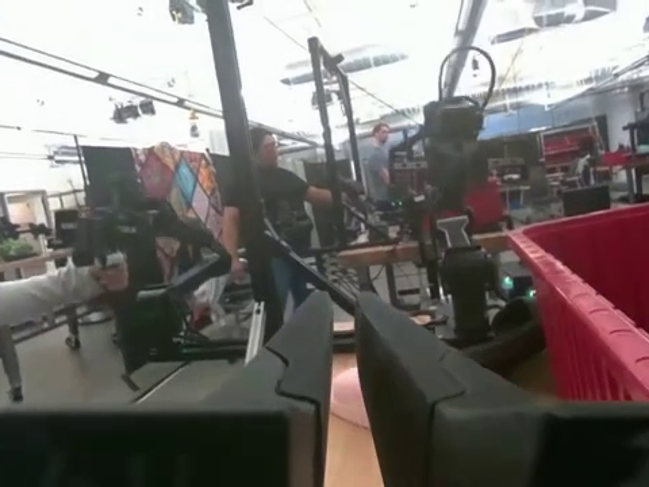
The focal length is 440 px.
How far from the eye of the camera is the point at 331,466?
0.471 meters

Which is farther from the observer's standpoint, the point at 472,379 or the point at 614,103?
the point at 614,103

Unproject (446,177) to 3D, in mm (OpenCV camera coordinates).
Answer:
(161, -87, 587)

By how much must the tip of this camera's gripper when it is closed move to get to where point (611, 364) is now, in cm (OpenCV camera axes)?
(11.5, 3.3, 7.9)

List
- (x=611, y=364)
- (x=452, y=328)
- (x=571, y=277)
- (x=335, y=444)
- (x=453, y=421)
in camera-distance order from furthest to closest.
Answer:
(x=452, y=328) > (x=335, y=444) > (x=571, y=277) > (x=611, y=364) > (x=453, y=421)

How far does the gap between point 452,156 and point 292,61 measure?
5298 millimetres

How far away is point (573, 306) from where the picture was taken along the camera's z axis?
247 mm

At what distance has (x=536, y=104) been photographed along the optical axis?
5.426 m

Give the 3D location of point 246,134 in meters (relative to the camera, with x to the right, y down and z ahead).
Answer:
(-0.138, -0.193, 0.773)

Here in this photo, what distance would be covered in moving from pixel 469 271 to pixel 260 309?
370 millimetres

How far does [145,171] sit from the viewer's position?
10.994 feet

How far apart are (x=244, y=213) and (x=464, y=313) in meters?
0.415

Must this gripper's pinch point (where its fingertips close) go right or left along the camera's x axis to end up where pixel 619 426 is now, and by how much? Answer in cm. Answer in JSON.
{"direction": "right", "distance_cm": 1.8}

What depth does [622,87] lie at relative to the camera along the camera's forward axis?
5.360 m

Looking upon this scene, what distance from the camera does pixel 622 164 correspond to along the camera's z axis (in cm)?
525.9

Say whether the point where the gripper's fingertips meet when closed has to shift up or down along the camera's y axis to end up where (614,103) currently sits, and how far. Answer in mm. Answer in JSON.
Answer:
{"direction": "up", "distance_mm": 1703}

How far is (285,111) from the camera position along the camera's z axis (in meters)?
5.480

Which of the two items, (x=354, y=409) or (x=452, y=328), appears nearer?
(x=354, y=409)

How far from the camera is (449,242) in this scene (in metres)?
0.702

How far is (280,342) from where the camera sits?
0.076 meters

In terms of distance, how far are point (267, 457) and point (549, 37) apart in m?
6.415

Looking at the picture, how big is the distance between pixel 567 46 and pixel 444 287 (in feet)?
19.177

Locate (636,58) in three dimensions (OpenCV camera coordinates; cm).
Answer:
(367.5, -218.0, 529.5)

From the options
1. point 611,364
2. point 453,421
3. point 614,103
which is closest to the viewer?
point 453,421

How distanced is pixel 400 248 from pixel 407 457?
1909 mm

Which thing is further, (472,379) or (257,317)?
(257,317)

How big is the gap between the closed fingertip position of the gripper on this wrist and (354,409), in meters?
0.473
